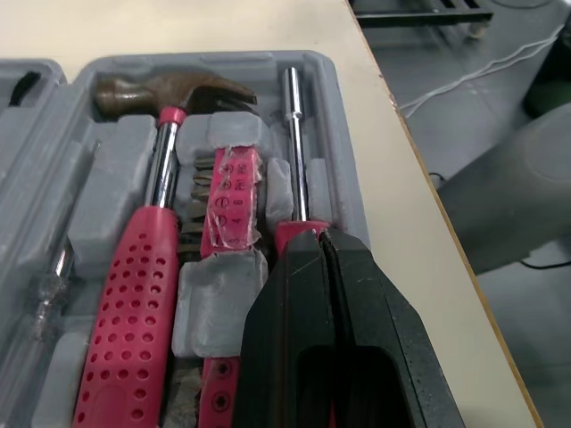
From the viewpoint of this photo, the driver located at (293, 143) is 0.139 m away.
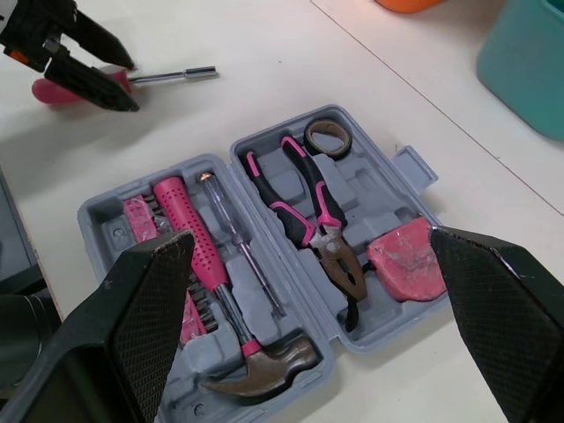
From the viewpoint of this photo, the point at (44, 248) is 0.268 m away.
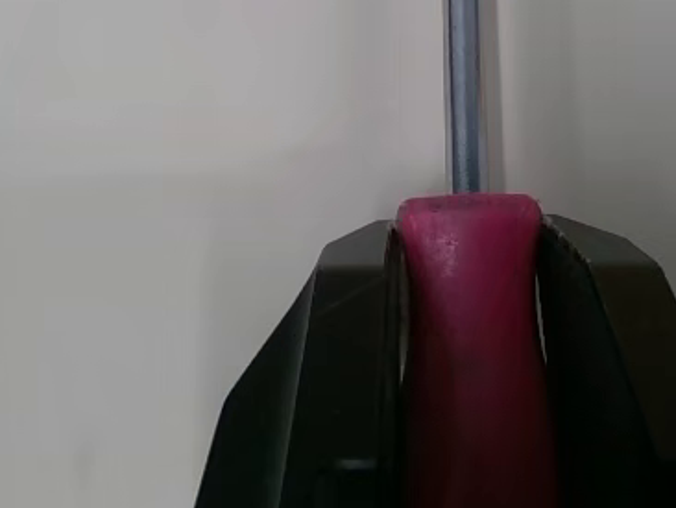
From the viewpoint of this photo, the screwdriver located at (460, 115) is 0.104 m away.
